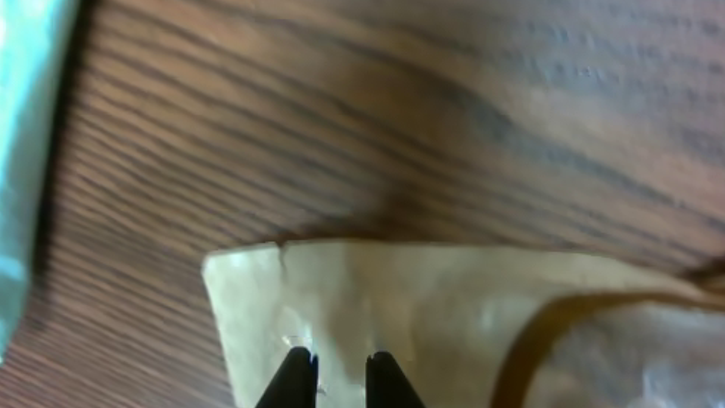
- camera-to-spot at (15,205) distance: 0.118 m
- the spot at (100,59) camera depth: 0.124 m
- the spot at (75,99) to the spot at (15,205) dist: 0.032 m
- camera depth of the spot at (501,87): 0.108 m
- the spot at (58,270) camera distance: 0.140 m
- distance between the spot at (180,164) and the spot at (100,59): 0.035 m
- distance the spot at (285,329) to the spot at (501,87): 0.082 m
